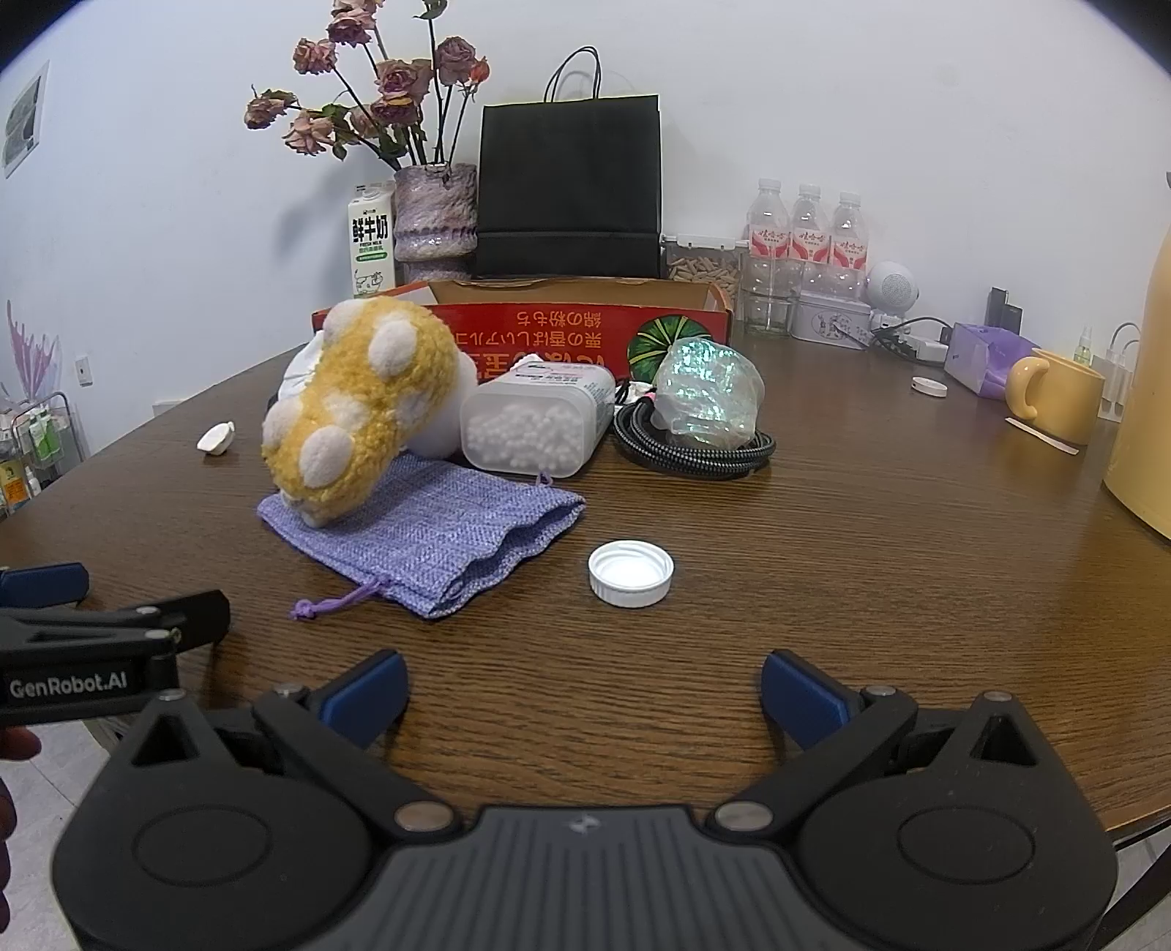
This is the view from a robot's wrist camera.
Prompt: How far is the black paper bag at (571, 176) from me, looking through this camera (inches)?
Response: 25 in

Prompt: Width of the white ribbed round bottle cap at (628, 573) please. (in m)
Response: 0.03 m

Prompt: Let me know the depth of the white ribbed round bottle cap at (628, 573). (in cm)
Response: 19 cm

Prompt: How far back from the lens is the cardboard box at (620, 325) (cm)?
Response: 35 cm

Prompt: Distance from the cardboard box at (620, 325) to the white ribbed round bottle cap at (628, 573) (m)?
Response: 0.22 m

